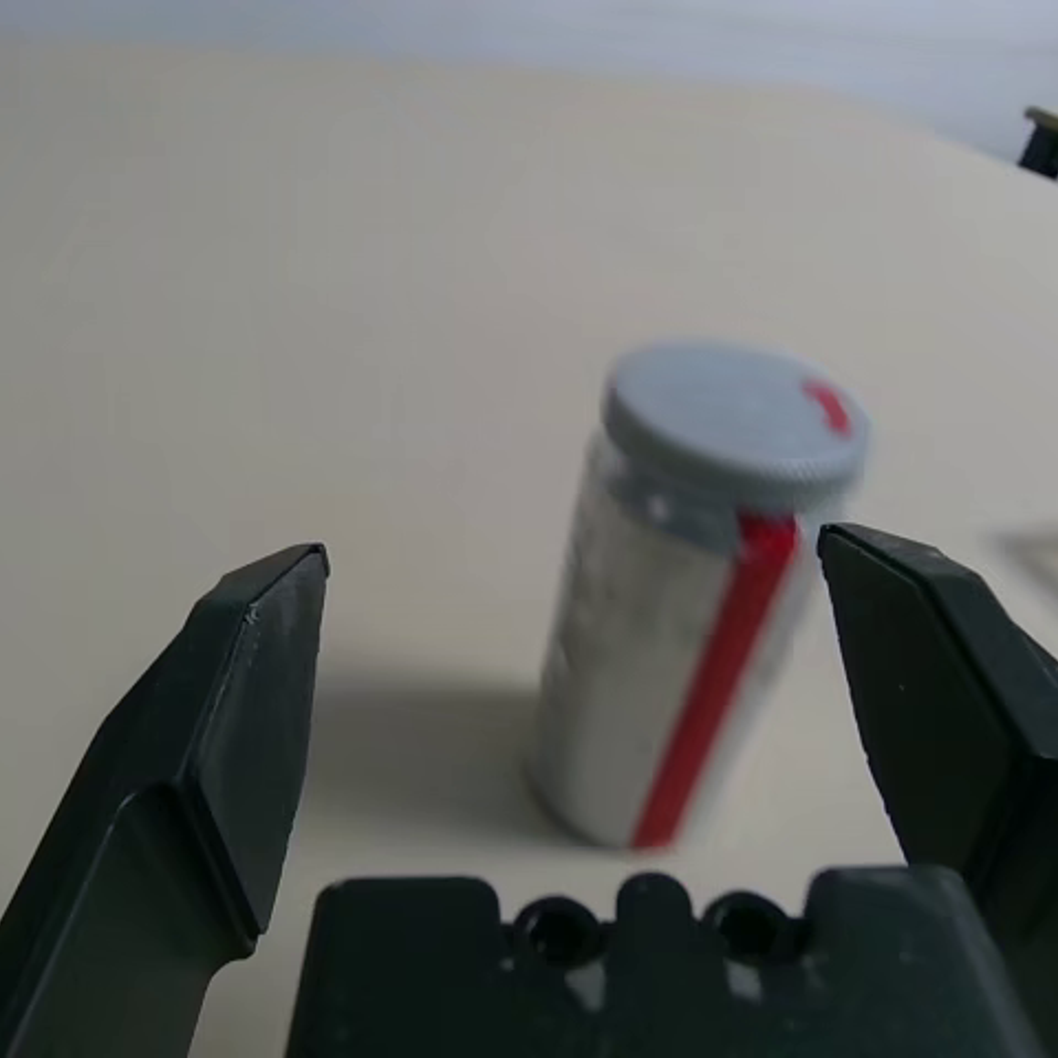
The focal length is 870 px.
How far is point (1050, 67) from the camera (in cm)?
132.2
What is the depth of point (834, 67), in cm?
116.7
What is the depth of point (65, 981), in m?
0.065
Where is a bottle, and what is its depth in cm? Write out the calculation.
Pixel: (697, 596)
Opposite edges: (565, 564), (793, 630)
Size in the image = √((793 − 565)² + (630 − 564)²) = 237 px
Real size ≈ 4.6 cm
Distance = focal length × real size ÷ size in the image = 870 × 4.6 ÷ 237 = 16.9 cm
